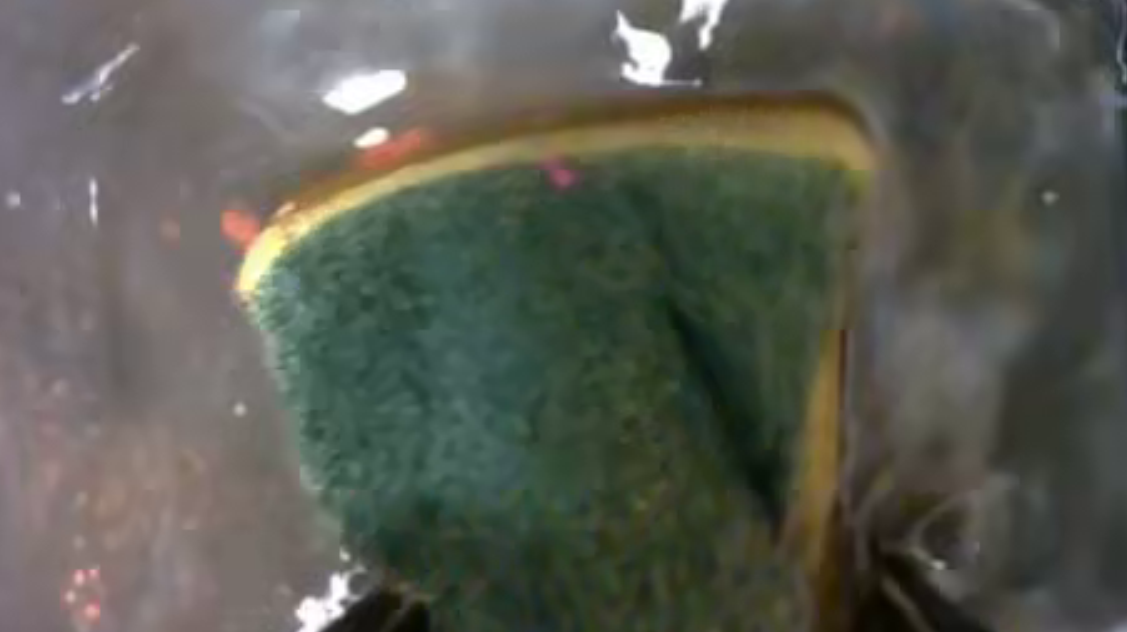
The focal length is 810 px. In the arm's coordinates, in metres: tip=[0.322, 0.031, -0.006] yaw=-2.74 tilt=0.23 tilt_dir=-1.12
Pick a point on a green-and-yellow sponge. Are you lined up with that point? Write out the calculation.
Green-and-yellow sponge: at (583, 400)
Spot straight below the gripper: (650, 594)
Offset right in the picture ≈ -0.007 m
Offset up in the picture ≈ 0.028 m
Picture right, in the arm's axes = (cos(yaw), sin(yaw)) = (cos(-2.74), sin(-2.74)) = (-0.920, -0.391)
Picture up, in the arm's axes = (-sin(yaw), cos(yaw)) = (0.391, -0.920)
Move = offset right · picture right + offset up · picture up = -0.007 · (-0.920, -0.391) + 0.028 · (0.391, -0.920) = (0.017, -0.023) m
Target = tip + move = (0.322, 0.031) + (0.017, -0.023) = (0.339, 0.008) m
Length of the move = √(0.017² + (-0.023)²) = 0.029 m
Lined up (within 0.02 m)? 0.029 ≥ 0.02, so no
